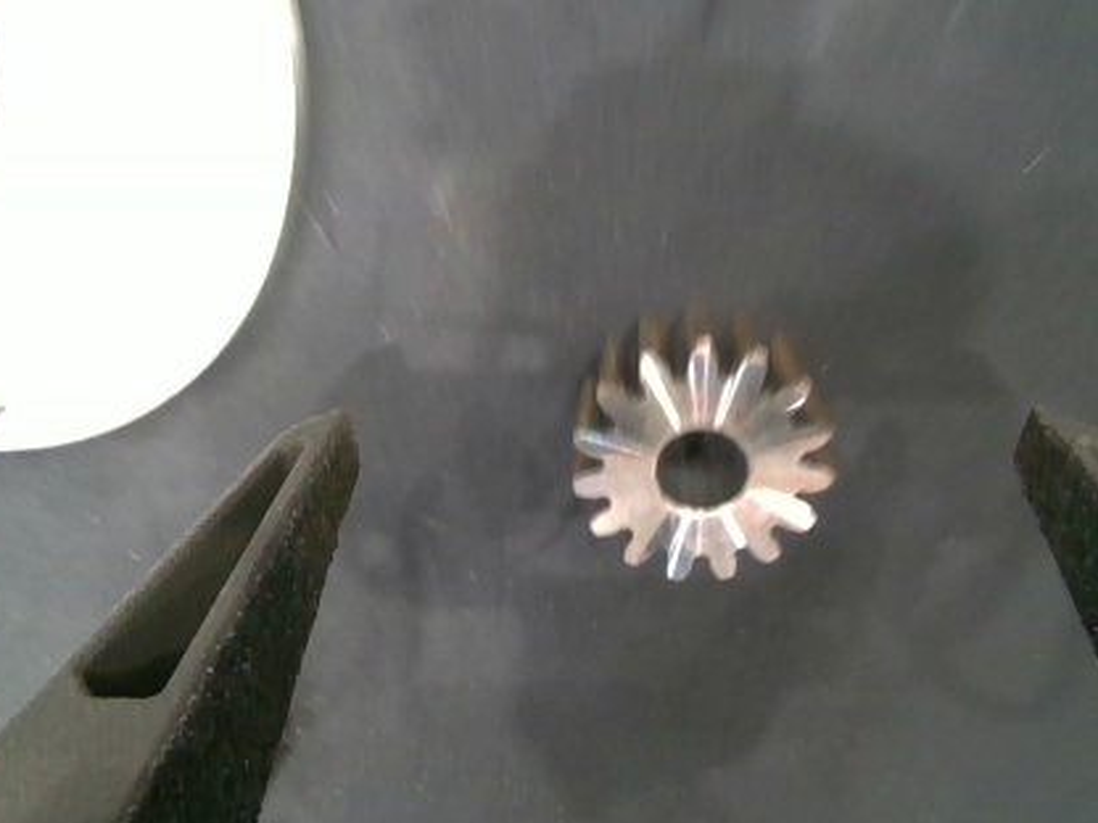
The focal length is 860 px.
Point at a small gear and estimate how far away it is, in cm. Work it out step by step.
Location: (703, 473)
Endpoints: (581, 455), (808, 455)
Size in the image = 808 − 581 = 227 px
Physical size ≈ 3.7 cm
Depth = focal length × physical size ÷ size in the image = 860 × 3.7 ÷ 227 = 14.0 cm
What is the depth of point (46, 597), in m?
0.18
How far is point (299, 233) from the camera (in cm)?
14.8
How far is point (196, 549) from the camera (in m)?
0.09
